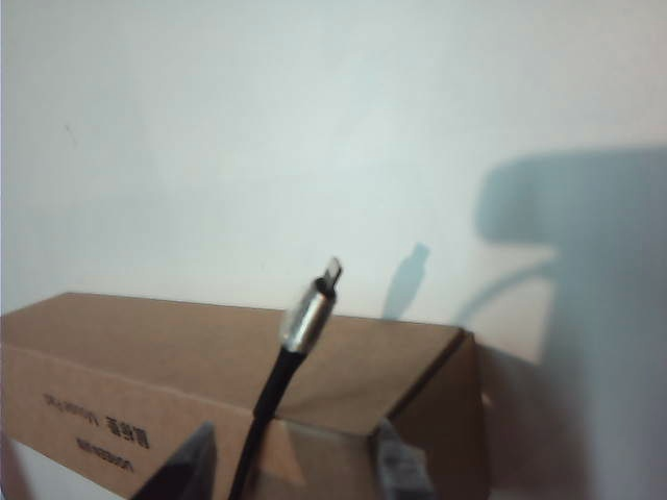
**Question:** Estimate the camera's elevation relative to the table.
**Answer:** 147 mm

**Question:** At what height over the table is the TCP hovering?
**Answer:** 88 mm

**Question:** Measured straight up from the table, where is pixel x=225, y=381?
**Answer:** 56 mm

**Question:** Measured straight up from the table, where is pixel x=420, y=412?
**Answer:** 40 mm

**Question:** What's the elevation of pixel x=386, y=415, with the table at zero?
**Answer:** 53 mm

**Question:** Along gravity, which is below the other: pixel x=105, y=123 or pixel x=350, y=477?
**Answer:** pixel x=105, y=123

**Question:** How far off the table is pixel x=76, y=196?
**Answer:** 0 mm

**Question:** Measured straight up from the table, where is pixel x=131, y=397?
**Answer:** 67 mm

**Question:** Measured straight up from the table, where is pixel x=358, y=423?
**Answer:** 60 mm

